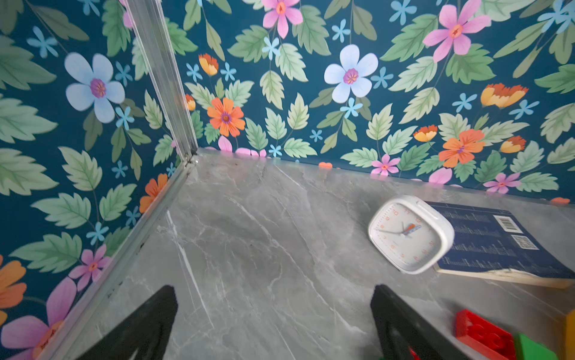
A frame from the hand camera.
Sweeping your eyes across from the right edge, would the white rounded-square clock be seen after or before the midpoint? before
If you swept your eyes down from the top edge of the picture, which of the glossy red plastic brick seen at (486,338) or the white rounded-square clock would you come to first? the white rounded-square clock
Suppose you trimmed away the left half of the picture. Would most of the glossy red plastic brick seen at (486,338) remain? yes
